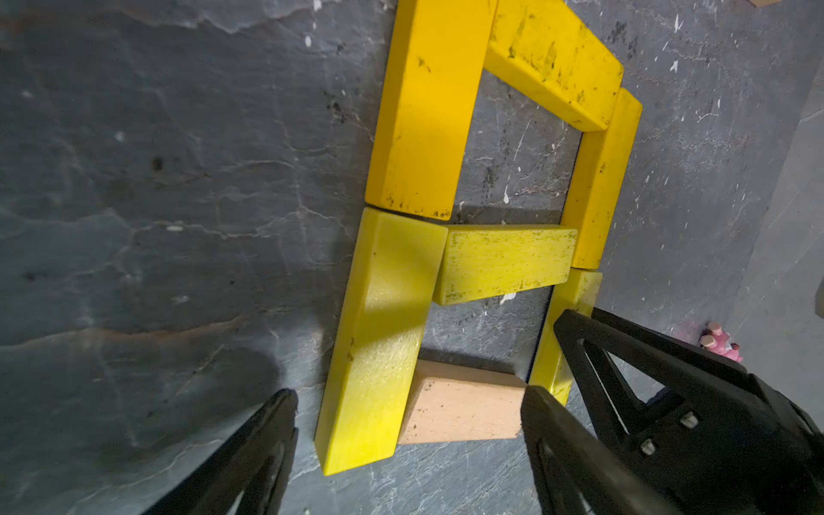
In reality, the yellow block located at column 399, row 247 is 3.1 cm wide.
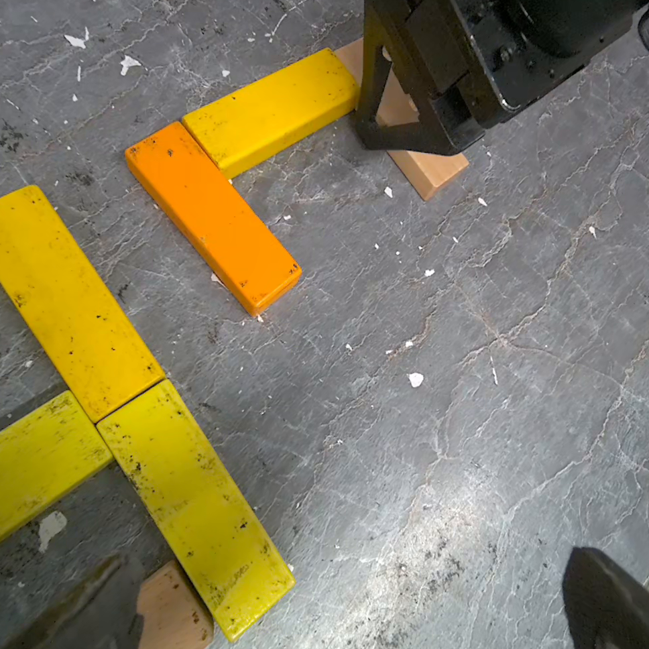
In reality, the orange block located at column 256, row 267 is 3.0 cm wide.
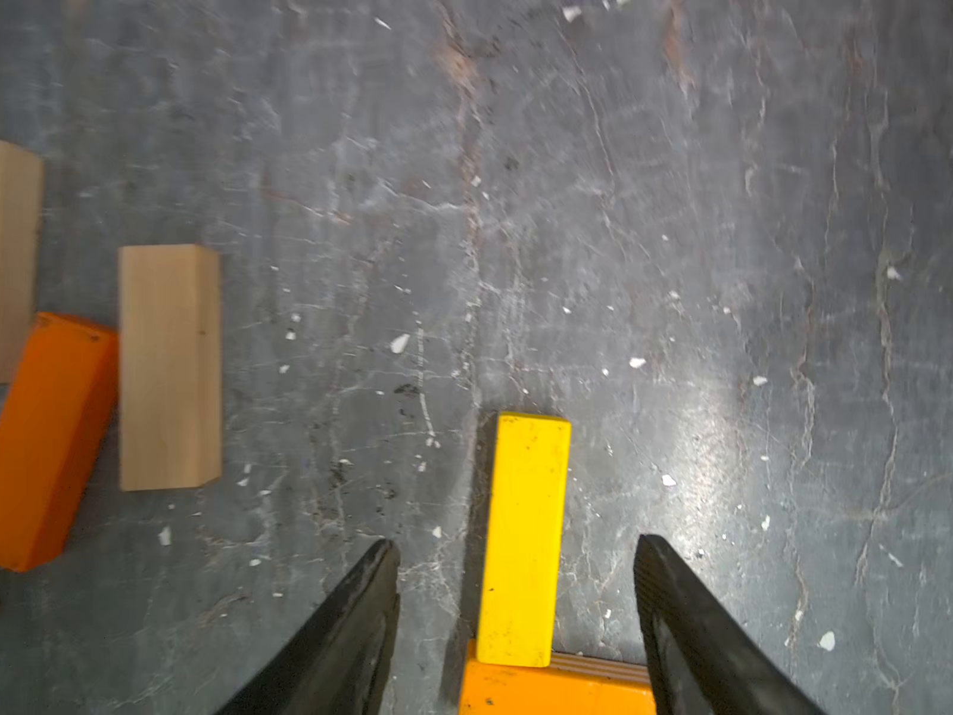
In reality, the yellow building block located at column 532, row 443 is 2.9 cm wide.
